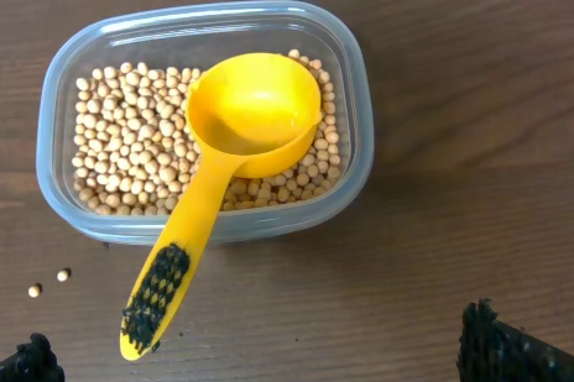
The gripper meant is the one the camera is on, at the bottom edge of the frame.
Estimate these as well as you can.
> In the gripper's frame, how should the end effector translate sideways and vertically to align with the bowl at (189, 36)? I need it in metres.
0.030 m left; 0.072 m up.
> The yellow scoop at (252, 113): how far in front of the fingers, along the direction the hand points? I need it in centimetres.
14.8 cm.
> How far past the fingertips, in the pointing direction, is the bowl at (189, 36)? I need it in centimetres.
16.2 cm.
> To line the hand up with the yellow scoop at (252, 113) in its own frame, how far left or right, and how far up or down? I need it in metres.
0.003 m right; 0.034 m up.
